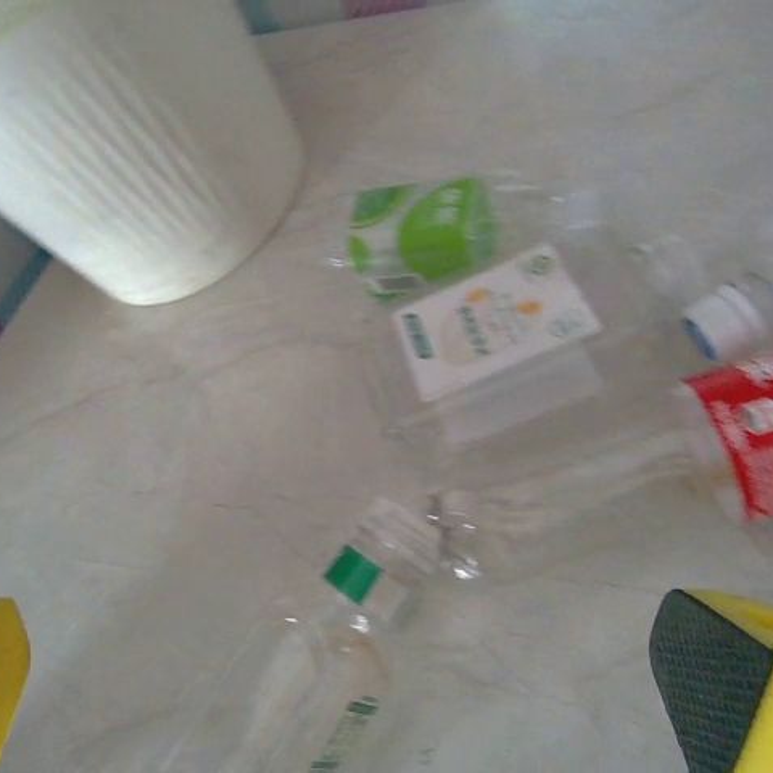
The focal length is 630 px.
Horizontally speaking, is the white-label bottle near column 490, row 330 between the red-label bottle near column 772, row 425 and the right edge of the image?
=> no
If the image is given a quarter turn clockwise, would the red-label bottle near column 772, row 425 end up below or above the green-label bottle near column 442, row 226?
=> below
If a point cloud filter discards everything nearer than a cutoff distance, which of the red-label bottle near column 772, row 425 or the green-label bottle near column 442, row 226 could survive while the other is cut?
=> the green-label bottle
Would the red-label bottle near column 772, row 425 need a longer hook than the green-label bottle near column 442, row 226 to pull it in to the camera?
=> no
To separate the white-label bottle near column 490, row 330 from the gripper, is it good advice to move the white-label bottle near column 490, row 330 toward the camera image's left?
=> no
